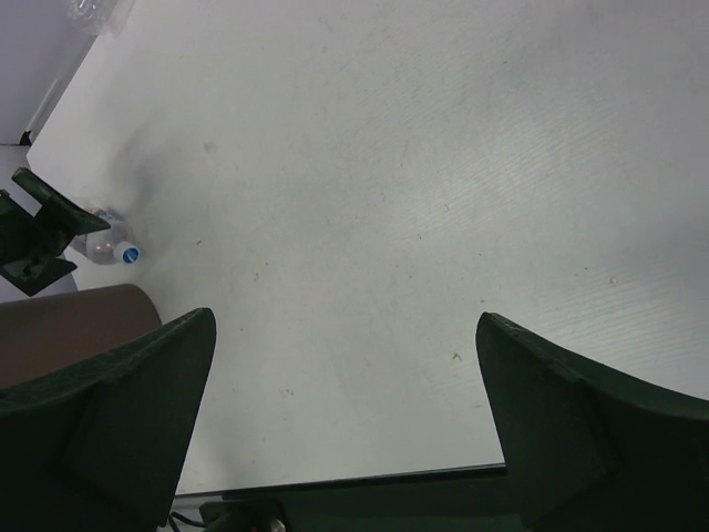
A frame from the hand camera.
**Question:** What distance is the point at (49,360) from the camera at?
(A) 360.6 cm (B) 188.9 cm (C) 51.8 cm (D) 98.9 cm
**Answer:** C

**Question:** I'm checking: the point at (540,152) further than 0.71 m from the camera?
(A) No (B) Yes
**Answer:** A

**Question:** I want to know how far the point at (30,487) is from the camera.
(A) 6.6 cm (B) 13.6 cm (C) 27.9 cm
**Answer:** A

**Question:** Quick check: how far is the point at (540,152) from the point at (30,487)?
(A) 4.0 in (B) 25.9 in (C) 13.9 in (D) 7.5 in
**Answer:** C

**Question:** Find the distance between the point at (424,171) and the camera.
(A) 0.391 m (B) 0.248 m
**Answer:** A

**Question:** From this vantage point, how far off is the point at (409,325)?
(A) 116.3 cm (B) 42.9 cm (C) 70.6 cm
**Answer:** B

